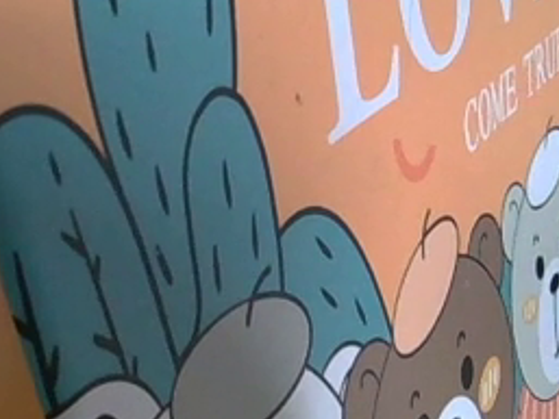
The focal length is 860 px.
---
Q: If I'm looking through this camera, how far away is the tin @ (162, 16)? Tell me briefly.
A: Maybe 0.069 m.
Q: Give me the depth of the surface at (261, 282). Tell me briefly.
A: I'd estimate 0.084 m.
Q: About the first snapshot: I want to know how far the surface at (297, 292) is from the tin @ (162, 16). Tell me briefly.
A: Somewhere around 0.033 m.
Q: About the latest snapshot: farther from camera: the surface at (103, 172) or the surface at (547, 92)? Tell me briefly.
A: The surface at (547, 92) is the more distant one.
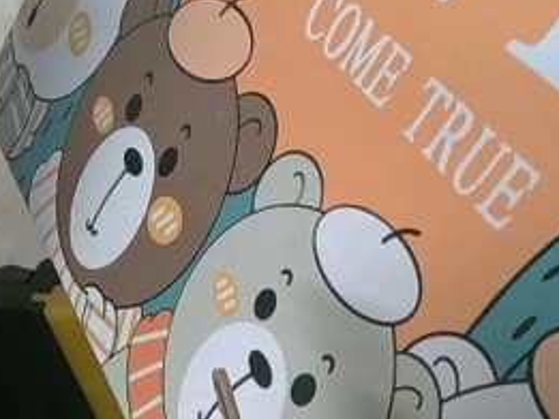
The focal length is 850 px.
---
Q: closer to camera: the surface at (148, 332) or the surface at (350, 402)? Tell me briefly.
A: That's the surface at (350, 402).
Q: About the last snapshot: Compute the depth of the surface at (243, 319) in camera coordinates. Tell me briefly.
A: Roughly 0.117 m.
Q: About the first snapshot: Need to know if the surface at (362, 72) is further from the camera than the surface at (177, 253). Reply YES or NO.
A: YES
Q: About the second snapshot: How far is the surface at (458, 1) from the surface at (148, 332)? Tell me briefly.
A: I'd say 0.068 m.
